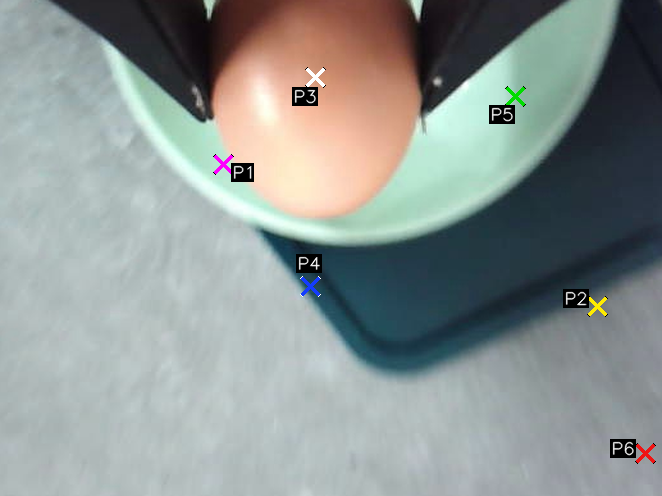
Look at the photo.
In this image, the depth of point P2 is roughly 10 inches.
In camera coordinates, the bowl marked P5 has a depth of 7 inches.
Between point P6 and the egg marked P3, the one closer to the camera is the egg marked P3.
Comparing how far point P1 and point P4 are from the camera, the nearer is point P1.
